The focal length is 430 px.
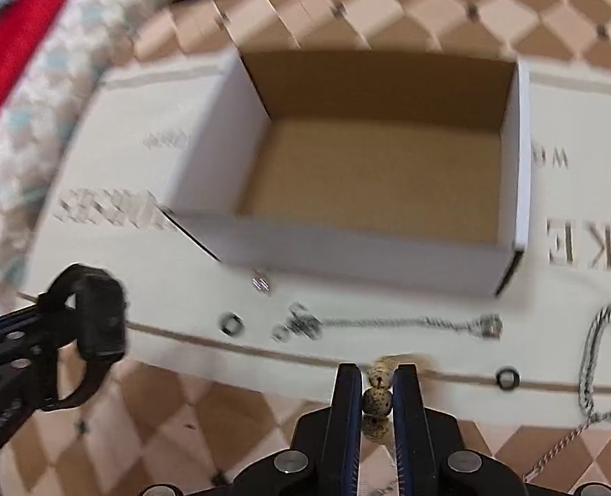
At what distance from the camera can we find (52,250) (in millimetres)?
337

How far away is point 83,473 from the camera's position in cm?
25.3

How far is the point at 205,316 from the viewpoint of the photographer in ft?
0.891

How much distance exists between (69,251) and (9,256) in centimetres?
13.8

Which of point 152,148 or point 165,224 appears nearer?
point 165,224

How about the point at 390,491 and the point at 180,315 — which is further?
the point at 180,315

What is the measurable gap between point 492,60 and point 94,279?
0.235m

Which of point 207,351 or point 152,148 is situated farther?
point 152,148

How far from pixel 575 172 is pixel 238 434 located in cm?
27.2

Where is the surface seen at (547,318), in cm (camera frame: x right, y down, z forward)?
(13.6, 4.0, 21.5)

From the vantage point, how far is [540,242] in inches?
9.16

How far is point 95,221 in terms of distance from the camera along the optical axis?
333 millimetres

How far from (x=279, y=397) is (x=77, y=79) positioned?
18.00 inches

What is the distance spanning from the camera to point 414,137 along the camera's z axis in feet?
0.921

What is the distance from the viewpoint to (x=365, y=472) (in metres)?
0.211

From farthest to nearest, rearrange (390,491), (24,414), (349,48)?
(349,48) → (390,491) → (24,414)

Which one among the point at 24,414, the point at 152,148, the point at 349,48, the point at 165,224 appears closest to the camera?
the point at 24,414

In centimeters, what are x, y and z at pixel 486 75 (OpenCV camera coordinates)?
(10.3, -10.4, 22.4)

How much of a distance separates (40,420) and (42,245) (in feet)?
0.504

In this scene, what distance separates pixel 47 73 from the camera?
0.445 meters

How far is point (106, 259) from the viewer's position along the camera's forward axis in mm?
313

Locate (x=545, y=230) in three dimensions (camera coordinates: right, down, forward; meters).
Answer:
(0.146, -0.012, 0.234)

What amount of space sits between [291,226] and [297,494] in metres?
0.140
